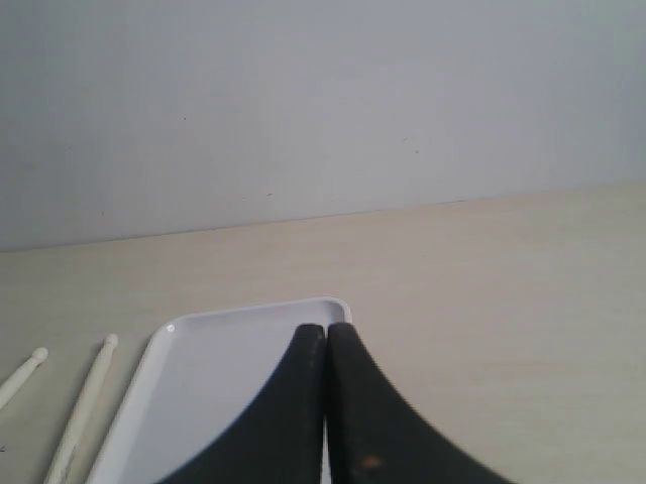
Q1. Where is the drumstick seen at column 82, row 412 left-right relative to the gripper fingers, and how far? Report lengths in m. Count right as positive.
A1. -0.194

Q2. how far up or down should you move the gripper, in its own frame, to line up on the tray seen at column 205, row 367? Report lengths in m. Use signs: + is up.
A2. -0.202

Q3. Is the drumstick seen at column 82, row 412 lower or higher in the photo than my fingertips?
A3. lower

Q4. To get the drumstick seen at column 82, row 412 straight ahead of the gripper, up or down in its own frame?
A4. down

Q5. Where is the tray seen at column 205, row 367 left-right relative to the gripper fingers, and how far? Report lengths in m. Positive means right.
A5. -0.101

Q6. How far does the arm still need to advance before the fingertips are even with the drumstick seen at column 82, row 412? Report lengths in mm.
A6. 231

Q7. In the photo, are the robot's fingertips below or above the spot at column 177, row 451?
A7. above

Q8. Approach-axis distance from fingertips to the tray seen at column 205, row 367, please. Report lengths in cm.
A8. 26.9

